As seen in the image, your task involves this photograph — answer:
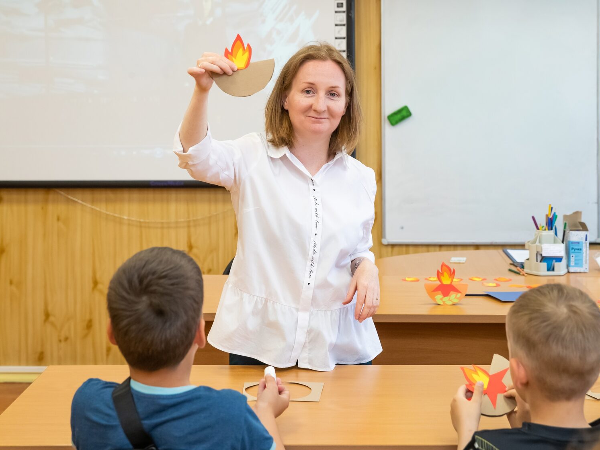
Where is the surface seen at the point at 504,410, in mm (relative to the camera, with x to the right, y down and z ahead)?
(392, 357, 1160)

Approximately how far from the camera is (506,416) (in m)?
1.23

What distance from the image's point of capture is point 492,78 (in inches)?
135

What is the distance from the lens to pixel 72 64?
3.40 metres

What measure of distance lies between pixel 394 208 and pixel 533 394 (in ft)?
8.37

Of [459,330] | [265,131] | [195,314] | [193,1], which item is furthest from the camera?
[193,1]

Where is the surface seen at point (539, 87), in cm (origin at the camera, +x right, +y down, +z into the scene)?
(136, -78, 343)

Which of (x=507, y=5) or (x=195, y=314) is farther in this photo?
(x=507, y=5)

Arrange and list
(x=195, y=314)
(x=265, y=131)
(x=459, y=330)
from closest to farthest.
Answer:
(x=195, y=314) < (x=265, y=131) < (x=459, y=330)

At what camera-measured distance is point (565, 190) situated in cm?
347

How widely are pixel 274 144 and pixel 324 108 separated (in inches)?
6.0

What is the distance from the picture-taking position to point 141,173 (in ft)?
11.3

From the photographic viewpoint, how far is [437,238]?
3547 mm

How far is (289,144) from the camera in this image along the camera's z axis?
4.96 feet

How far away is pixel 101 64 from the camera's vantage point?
3.40m

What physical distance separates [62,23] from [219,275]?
179 cm

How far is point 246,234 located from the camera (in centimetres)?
143

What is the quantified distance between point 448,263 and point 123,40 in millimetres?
2150

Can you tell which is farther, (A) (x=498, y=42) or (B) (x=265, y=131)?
(A) (x=498, y=42)

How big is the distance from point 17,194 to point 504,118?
112 inches

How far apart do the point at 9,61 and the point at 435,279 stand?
104 inches

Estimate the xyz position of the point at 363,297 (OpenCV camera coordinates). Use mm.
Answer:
(143, 163, 1366)

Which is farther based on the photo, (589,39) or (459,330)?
(589,39)
